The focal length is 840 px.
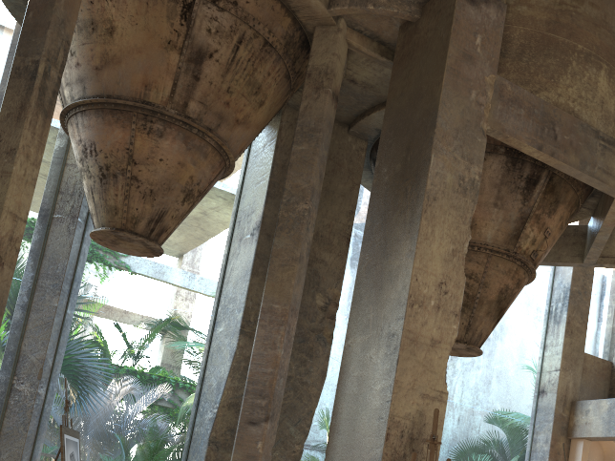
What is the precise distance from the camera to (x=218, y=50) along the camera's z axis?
9.48 meters

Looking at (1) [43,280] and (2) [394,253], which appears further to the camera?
(1) [43,280]

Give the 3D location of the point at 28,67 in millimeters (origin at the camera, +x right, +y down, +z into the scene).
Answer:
(-2499, -1421, 8182)

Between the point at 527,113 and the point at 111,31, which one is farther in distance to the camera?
the point at 527,113

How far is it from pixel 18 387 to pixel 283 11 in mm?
5948

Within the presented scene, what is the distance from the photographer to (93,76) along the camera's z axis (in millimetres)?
9482

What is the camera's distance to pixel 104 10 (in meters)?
9.36

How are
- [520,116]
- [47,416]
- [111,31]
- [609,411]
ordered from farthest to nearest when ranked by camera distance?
[47,416], [609,411], [520,116], [111,31]

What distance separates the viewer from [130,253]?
10.2 metres

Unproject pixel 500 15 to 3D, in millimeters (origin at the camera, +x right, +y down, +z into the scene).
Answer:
(2007, -2181, 9108)

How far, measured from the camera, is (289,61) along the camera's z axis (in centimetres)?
1018

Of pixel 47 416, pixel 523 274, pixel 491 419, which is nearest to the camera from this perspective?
pixel 523 274

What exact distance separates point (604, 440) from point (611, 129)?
6356 millimetres

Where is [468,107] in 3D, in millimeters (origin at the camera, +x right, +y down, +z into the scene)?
(1608, -1206, 8636)

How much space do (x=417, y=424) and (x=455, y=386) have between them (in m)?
50.8

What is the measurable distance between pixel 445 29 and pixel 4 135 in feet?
14.2

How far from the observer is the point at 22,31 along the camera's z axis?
329 inches

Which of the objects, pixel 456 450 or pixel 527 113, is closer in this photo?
pixel 527 113

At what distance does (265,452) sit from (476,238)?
4.47 metres

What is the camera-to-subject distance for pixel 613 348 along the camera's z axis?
16.3m

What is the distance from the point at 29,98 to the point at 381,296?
366cm

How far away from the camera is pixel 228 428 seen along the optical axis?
420 inches

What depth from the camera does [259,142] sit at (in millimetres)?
12292
